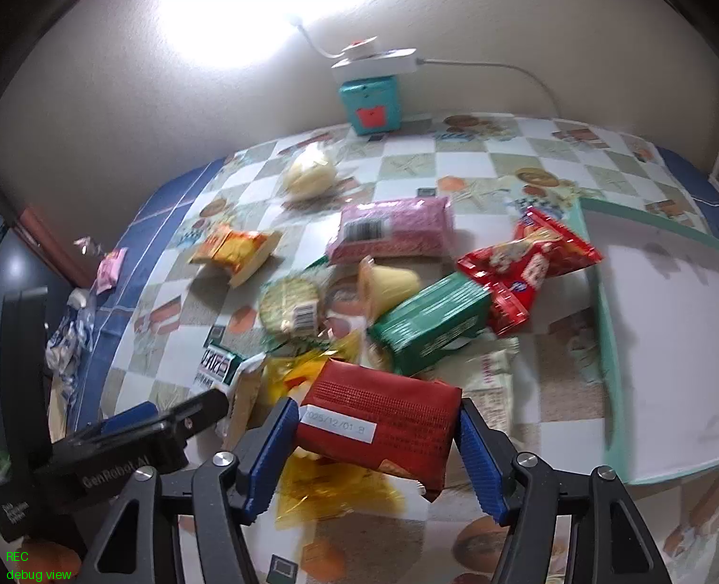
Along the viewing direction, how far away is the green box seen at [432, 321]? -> About 0.159 m.
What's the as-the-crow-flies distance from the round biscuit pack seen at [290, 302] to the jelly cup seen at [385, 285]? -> About 0.074 m.
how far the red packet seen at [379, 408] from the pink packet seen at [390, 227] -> About 0.148 m.
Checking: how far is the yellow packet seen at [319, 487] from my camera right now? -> About 0.126 m.
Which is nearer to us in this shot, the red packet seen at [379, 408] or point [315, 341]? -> The red packet seen at [379, 408].
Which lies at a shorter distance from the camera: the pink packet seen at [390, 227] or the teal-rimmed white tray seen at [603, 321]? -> The teal-rimmed white tray.
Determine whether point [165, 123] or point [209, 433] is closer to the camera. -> Point [209, 433].
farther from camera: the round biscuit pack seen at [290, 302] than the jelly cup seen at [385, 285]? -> Yes.
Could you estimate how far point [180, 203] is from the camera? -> About 0.456 m.
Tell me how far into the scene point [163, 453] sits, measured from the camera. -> About 0.089 m.
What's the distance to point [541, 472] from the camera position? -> About 0.059 m.
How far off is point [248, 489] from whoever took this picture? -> About 0.061 m.
